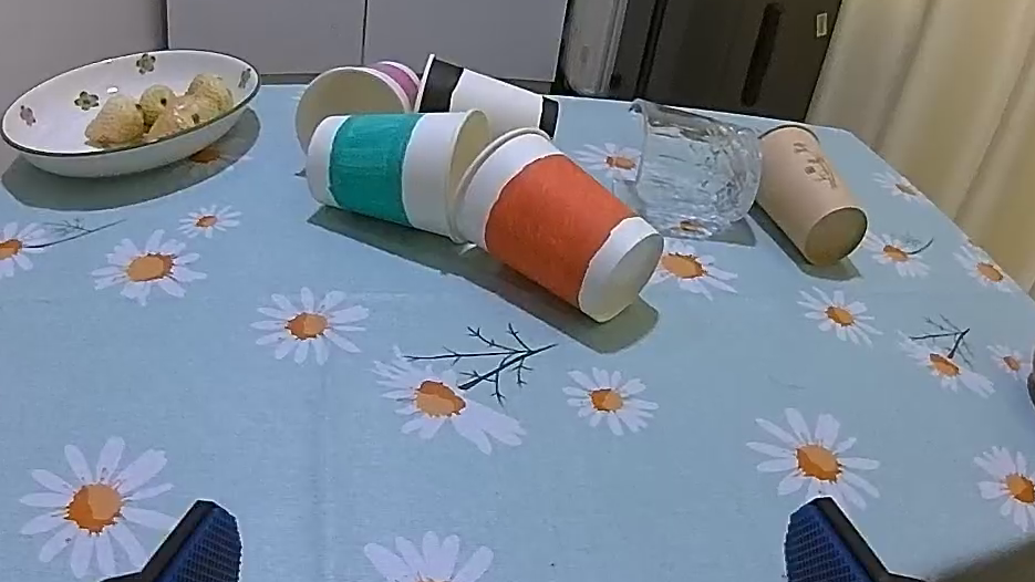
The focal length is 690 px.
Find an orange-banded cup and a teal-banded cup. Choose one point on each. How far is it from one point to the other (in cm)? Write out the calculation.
Orange-banded cup: pixel (528, 205), depth ≈ 33.1 cm
Teal-banded cup: pixel (381, 165), depth ≈ 35.3 cm
Gap across the image ≈ 8.2 cm
Depth gap = 35.3 − 33.1 = 2.2 cm
Straight-line distance = √(gap across the image² + depth gap²) = √(8.2² + 2.2²) = 8.5 cm
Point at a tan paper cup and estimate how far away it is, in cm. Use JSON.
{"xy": [811, 205], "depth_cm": 41.2}
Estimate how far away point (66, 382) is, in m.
0.259
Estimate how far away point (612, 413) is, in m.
0.299
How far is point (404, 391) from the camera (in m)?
0.292
